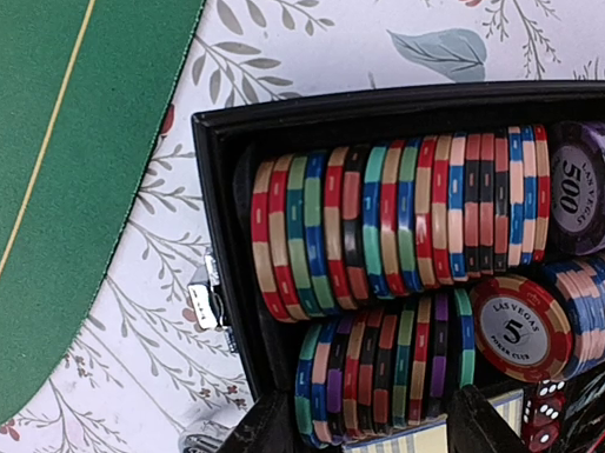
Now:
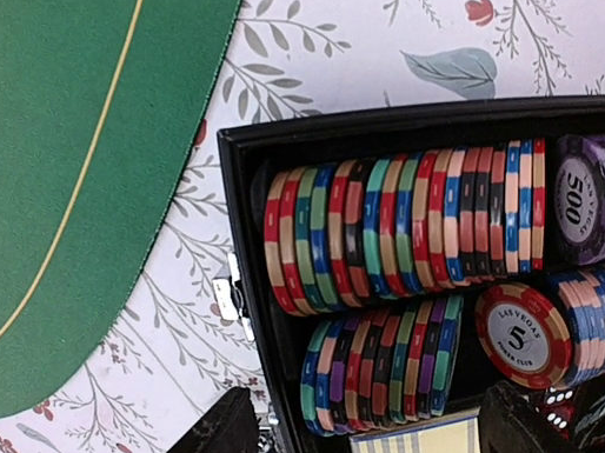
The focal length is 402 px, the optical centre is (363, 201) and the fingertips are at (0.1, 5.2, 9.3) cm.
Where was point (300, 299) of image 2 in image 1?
[294, 305]
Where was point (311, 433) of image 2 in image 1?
[306, 446]
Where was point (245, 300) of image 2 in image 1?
[226, 307]
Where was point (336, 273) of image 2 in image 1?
[333, 275]
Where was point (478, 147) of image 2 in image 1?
[478, 133]
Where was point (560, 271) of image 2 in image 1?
[555, 261]
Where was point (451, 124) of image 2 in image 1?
[450, 107]
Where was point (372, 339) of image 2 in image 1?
[369, 342]
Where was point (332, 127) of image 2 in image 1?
[322, 110]
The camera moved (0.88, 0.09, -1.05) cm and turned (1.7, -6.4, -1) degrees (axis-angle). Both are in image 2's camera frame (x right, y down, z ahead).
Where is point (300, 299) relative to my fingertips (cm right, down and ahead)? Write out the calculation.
In image 1: (294, 305)
Lens distortion: small
Without the rotation = (294, 305) rotated by (-1.7, 6.4, 1) degrees = (337, 316)
Parallax in x = 337 - 300 = 37 px
Pixels from centre = 337 - 363 = -26 px
Depth = (focal length · move right - pixels from centre · move ahead) / parallax = (402 · 0.88 - (-26) · (-1.05)) / 37 = (353.76 - 27.3) / 37 = 326.46 / 37 = 8.8 cm
Right of the camera = (x - centre x) · depth / focal length = (300 - 363) · 8.8 / 402 = -1.4 cm
Down from the camera = (y - centre y) · depth / focal length = (299 - 201) · 8.8 / 402 = 2.1 cm
Offset = (right, down, depth) - fingertips = (-1.4, 2.1, 8.8) - (0.1, 5.2, 9.3) = (-1.5, -3.1, -0.5) cm
Between the fingers? no
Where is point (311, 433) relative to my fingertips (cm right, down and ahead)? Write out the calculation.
In image 1: (306, 446)
Lens distortion: large, but it mostly cancels out here
Without the rotation = (306, 446) rotated by (-1.7, 6.4, 1) degrees = (346, 459)
Parallax in x = 346 - 311 = 35 px
Pixels from centre = 346 - 363 = -17 px
Depth = (focal length · move right - pixels from centre · move ahead) / parallax = (402 · 0.88 - (-17) · (-1.05)) / 35 = (353.76 - 17.85) / 35 = 335.91 / 35 = 9.6 cm
Right of the camera ≈ -1.4 cm
Down from the camera ≈ 6.3 cm
Offset = (right, down, depth) - fingertips = (-1.4, 6.3, 9.6) - (0.1, 5.2, 9.3) = (-1.5, 1.1, 0.3) cm
Between the fingers? maybe
